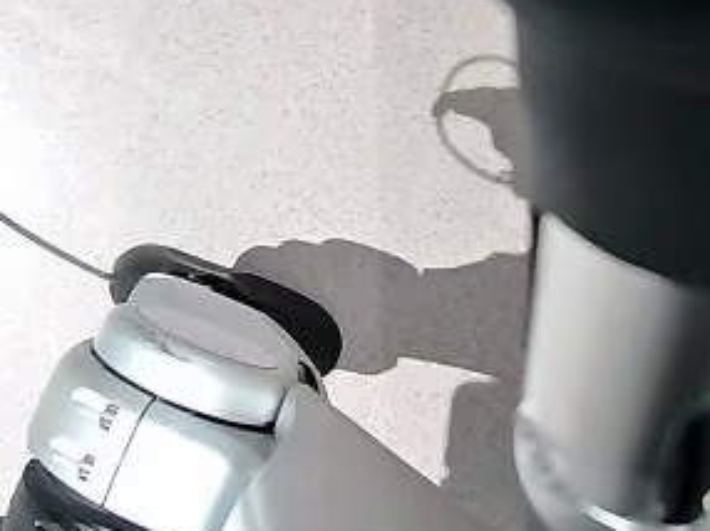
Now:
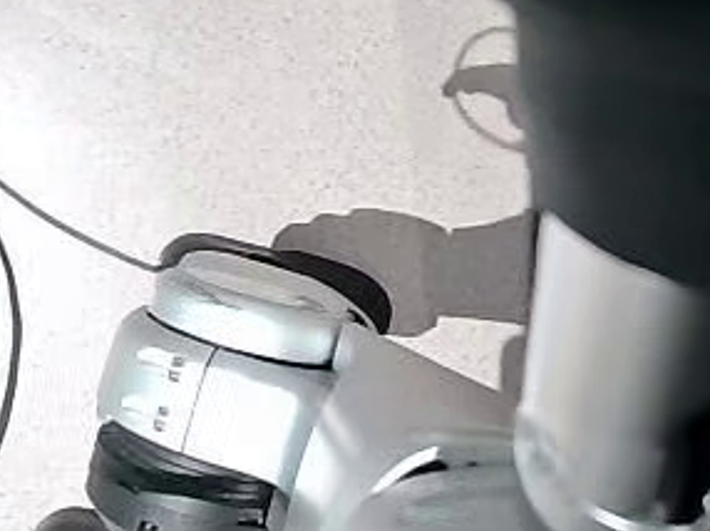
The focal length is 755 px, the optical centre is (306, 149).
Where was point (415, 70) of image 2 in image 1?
[390, 98]
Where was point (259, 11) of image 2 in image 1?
[237, 27]
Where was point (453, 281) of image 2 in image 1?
[415, 320]
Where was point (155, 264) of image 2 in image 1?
[107, 272]
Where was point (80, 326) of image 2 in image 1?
[26, 333]
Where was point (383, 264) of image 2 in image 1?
[343, 297]
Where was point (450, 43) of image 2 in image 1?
[428, 73]
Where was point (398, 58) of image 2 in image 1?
[373, 85]
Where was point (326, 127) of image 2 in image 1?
[295, 149]
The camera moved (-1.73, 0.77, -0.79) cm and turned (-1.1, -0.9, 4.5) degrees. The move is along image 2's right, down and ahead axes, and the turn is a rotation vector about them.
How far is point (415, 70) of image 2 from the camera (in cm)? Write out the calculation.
Same point in image 1: (390, 98)
Lens distortion: small
With the camera's turn undone = (390, 98) rotated by (1.1, 0.9, -4.5) degrees = (397, 76)
Disparity in x = 397 - 415 = -18 px
Pixels from centre = 397 - 306 = 91 px
Depth = (focal length · move right - pixels from centre · move ahead) / disparity = (755 · (-1.73) - 91 · (-0.79)) / (-18) = (-1306.15 - (-71.89)) / (-18) = -1234.26 / (-18) = 68.6 cm
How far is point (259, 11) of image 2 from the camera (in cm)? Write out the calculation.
Same point in image 1: (237, 27)
Lens distortion: small
With the camera's turn undone = (237, 27) rotated by (1.1, 0.9, -4.5) degrees = (239, 18)
Disparity in x = 239 - 259 = -20 px
Pixels from centre = 239 - 306 = -67 px
Depth = (focal length · move right - pixels from centre · move ahead) / disparity = (755 · (-1.73) - (-67) · (-0.79)) / (-20) = (-1306.15 - 52.93) / (-20) = -1359.08 / (-20) = 68.0 cm
